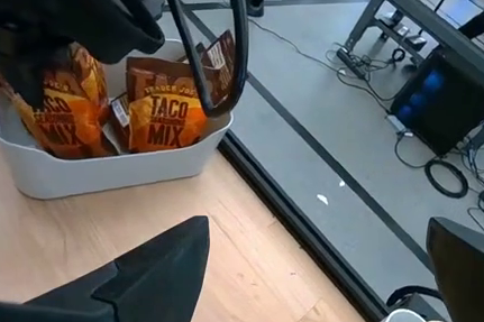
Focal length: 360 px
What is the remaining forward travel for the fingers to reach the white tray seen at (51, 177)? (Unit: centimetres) 17.7 centimetres
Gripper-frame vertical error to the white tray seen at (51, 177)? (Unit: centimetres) 5.5 centimetres down
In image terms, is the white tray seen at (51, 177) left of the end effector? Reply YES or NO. YES
